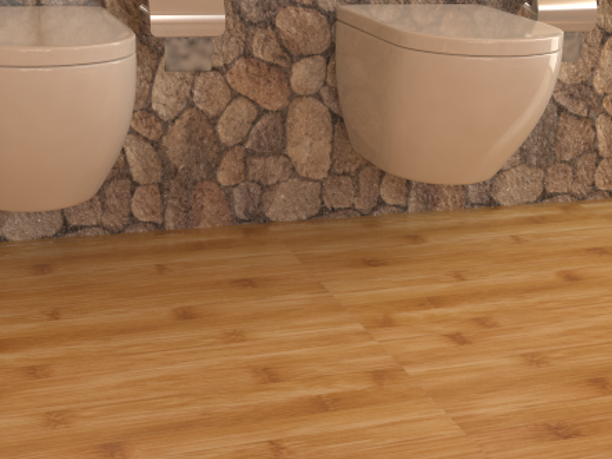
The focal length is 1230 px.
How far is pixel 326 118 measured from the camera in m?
2.84

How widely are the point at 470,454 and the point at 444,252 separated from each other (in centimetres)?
96

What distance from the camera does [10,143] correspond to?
2180 millimetres

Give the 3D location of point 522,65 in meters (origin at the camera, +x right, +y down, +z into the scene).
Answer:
(0.42, -0.32, 2.39)

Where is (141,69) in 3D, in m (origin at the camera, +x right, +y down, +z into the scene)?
(-0.35, -0.34, 2.68)

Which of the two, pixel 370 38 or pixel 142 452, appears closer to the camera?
pixel 142 452

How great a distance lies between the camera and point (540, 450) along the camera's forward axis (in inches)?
72.3

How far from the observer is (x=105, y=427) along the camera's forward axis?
6.20 ft

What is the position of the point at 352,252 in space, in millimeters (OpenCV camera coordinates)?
(105, 51, 2714)

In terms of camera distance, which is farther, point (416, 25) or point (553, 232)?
point (553, 232)

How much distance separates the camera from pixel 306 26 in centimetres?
276

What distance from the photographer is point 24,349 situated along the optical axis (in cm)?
217

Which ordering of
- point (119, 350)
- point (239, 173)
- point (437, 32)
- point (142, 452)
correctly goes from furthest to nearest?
point (239, 173) > point (437, 32) > point (119, 350) > point (142, 452)

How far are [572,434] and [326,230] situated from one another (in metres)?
1.09

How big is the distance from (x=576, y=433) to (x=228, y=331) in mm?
692

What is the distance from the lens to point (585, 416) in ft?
6.39

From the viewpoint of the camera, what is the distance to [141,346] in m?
2.19

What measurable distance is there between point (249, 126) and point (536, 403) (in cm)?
107

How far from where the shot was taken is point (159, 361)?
6.99 feet

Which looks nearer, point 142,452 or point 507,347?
point 142,452

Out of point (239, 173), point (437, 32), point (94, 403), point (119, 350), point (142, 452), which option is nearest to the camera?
point (142, 452)

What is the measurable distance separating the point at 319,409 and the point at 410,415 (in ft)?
0.48

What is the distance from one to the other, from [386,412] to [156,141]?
3.37ft
